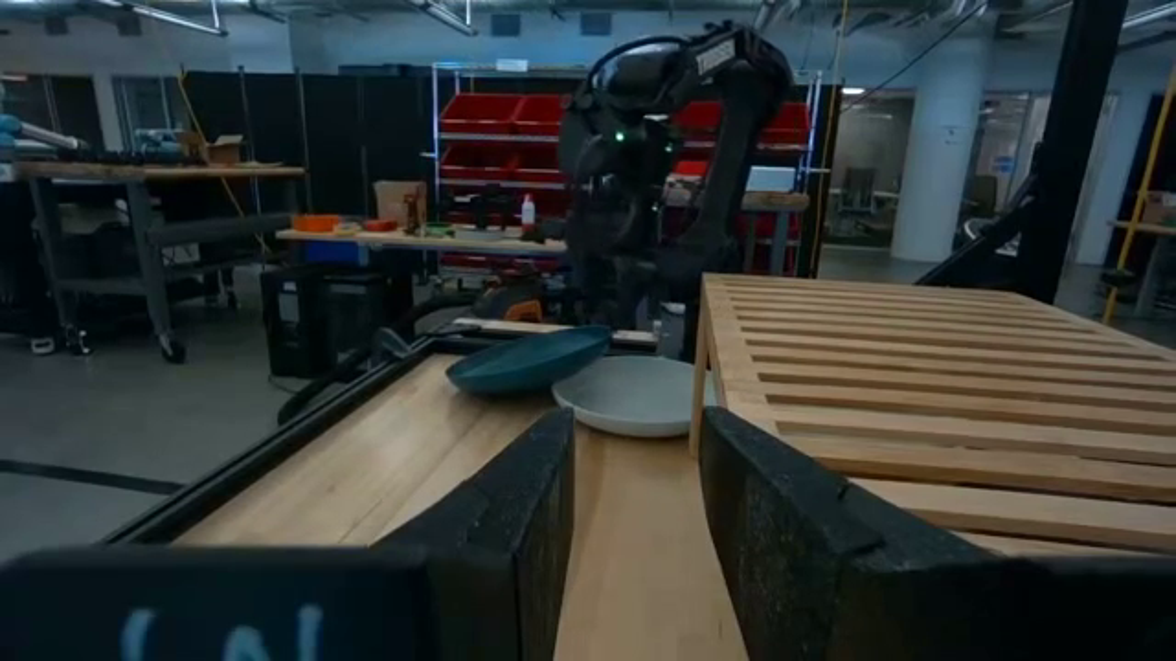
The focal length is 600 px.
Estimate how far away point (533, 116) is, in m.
4.035
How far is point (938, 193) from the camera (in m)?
4.687
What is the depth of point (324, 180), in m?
4.633
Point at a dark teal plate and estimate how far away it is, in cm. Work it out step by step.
Location: (520, 366)
Opposite edges: (456, 385), (609, 341)
Apparent span = √((609 − 456)² + (385 − 341)²) = 159 px
Actual span ≈ 17.3 cm
Depth = focal length × actual span ÷ apparent span = 600 × 17.3 ÷ 159 = 65.3 cm
